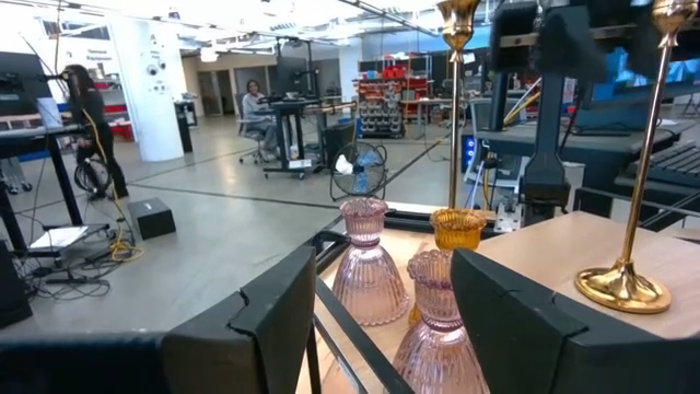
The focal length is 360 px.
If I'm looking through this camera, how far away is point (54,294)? 213.8 cm
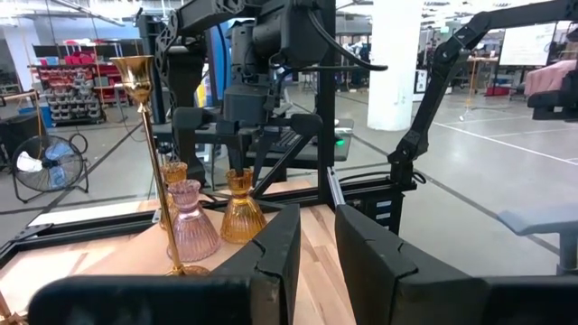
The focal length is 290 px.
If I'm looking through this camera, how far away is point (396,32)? 407.6 cm
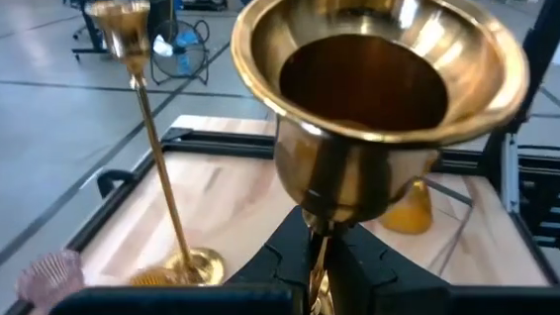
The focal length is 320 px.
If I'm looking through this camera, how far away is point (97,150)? 242.9 cm
